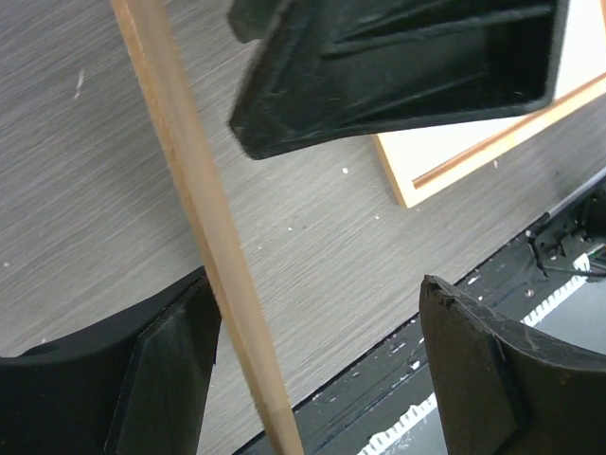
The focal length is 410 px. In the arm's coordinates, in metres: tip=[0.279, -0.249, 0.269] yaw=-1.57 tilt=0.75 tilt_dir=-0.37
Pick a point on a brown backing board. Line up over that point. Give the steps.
Brown backing board: at (417, 179)
Spot straight below the gripper: (238, 201)
Error right in the image ≈ 0.186 m
Error up in the image ≈ 0.018 m
Image right, in the arm's axes = (cos(yaw), sin(yaw)) = (cos(-1.57), sin(-1.57)) = (0.001, -1.000)
Image up, in the arm's axes = (-sin(yaw), cos(yaw)) = (1.000, 0.001)
Move = error right * image right + error up * image up = 0.186 * (0.001, -1.000) + 0.018 * (1.000, 0.001) = (0.018, -0.186) m
Target = tip + move = (0.279, -0.249) + (0.018, -0.186) = (0.297, -0.435) m
Length of the move = sqrt(0.018^2 + (-0.186)^2) = 0.187 m
Already lined up (within 0.02 m)? 0.187 >= 0.02, so no
